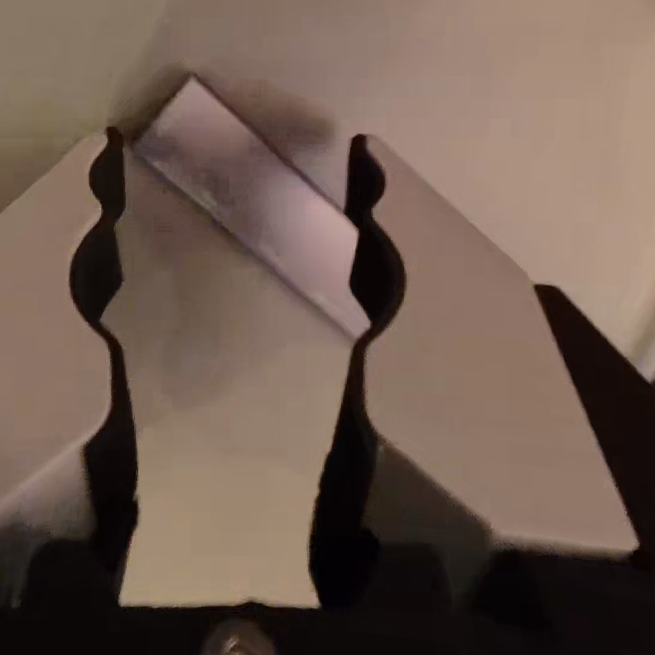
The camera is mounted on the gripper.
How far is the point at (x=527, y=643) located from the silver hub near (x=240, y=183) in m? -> 0.119 metres
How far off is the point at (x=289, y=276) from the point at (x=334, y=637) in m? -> 0.119 metres
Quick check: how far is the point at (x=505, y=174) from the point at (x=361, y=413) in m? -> 0.115 metres
